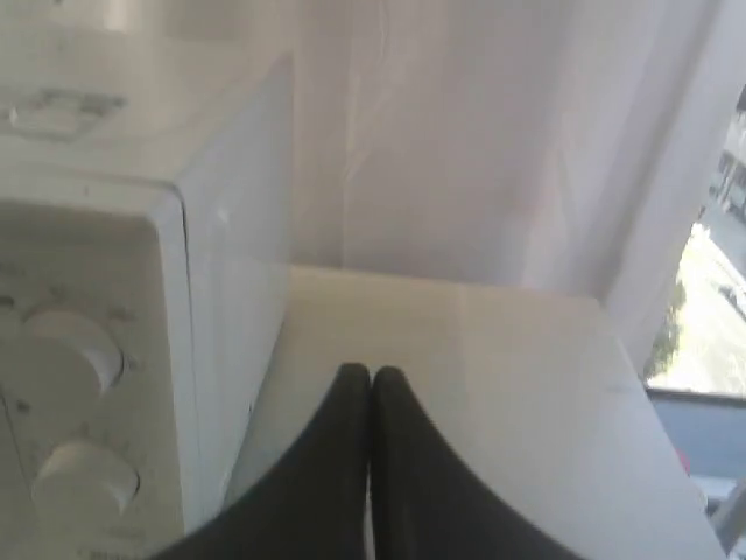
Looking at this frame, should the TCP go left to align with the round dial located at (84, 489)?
Yep
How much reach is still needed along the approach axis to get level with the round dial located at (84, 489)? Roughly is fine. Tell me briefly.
Roughly 133 mm.
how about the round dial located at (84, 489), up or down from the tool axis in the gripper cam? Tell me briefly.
Down, in the camera frame.
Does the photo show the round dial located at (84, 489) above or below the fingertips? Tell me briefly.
The round dial located at (84, 489) appears below the fingertips in the photo.
